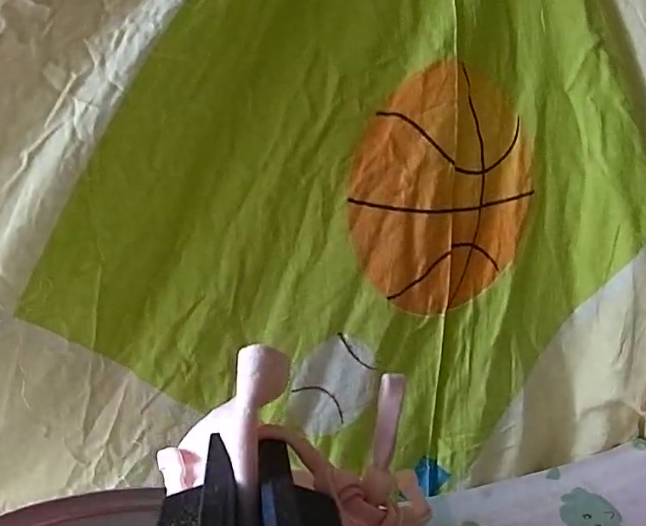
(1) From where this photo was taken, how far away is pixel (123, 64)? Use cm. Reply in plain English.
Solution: The camera is separated from pixel (123, 64) by 27.5 cm.
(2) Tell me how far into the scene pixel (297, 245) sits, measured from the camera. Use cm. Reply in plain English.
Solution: The z-distance from the camera to pixel (297, 245) is 33.2 cm.
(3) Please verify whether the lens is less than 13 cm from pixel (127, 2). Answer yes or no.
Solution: no
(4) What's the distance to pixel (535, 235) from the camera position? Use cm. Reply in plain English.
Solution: The photo places pixel (535, 235) at a depth of 34.8 cm.
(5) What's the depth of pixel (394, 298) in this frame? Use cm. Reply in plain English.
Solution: The distance from the camera to pixel (394, 298) is 34.1 cm.
